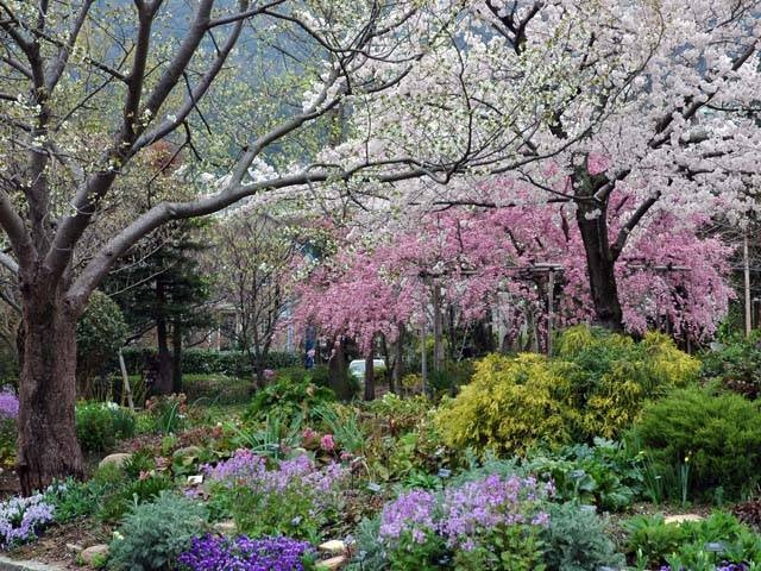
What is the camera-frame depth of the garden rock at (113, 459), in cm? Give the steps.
Edges: (100, 460), (130, 460)
Physical size parallel to the image plane: about 25.6 cm
Apparent size = 130 - 100 = 30 px
Focal length: about 880 px
Depth = focal length * physical size / apparent size = 880 * 25.6 / 30 = 750.9 cm
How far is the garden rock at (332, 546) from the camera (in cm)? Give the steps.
Edges: (318, 546), (346, 546)
Physical size parallel to the image plane: about 15.8 cm
Apparent size = 346 - 318 = 28 px
Depth = focal length * physical size / apparent size = 880 * 15.8 / 28 = 496.6 cm
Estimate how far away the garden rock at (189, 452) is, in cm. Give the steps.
Edges: (173, 452), (201, 451)
Physical size parallel to the image plane: about 24.3 cm
Apparent size = sqrt((201 - 173)^2 + (452 - 451)^2) = 28 px
Depth = focal length * physical size / apparent size = 880 * 24.3 / 28 = 763.7 cm
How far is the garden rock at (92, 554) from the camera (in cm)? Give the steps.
Edges: (79, 554), (108, 554)
Physical size parallel to the image plane: about 17.7 cm
Apparent size = 108 - 79 = 29 px
Depth = focal length * physical size / apparent size = 880 * 17.7 / 29 = 537.1 cm
